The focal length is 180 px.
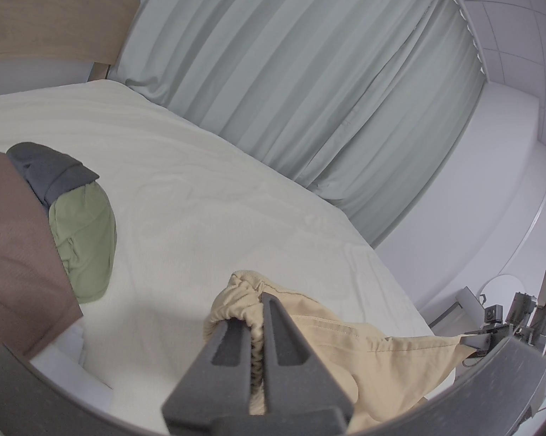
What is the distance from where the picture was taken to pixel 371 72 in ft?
3.109

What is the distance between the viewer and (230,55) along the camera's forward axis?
738 millimetres

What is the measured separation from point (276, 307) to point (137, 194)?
0.321m

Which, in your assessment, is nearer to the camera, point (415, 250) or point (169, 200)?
point (169, 200)

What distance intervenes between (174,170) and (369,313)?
0.663 meters

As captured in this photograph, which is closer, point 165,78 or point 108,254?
point 108,254

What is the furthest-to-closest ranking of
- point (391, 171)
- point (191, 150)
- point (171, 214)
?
point (391, 171) → point (191, 150) → point (171, 214)

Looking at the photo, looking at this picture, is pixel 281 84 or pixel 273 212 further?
pixel 281 84

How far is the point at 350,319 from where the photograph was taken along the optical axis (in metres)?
0.397

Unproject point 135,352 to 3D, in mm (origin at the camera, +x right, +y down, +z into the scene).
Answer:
(-130, 138, 129)

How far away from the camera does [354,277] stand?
60.8cm

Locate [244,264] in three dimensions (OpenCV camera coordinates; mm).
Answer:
(-51, 87, 334)

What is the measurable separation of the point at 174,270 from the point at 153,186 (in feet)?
0.626

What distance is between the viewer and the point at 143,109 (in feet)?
1.852

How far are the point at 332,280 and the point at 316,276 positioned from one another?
2.44 inches

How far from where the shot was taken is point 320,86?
37.20 inches

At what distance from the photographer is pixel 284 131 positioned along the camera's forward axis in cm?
108.1

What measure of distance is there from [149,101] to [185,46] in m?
0.353

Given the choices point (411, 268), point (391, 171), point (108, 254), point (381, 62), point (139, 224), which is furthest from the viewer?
point (411, 268)

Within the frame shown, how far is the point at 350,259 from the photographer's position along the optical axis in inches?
29.06

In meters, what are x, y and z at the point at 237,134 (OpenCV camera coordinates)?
(-0.210, -0.510, 1.030)

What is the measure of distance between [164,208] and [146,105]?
2.276 feet

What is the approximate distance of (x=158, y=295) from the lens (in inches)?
7.49
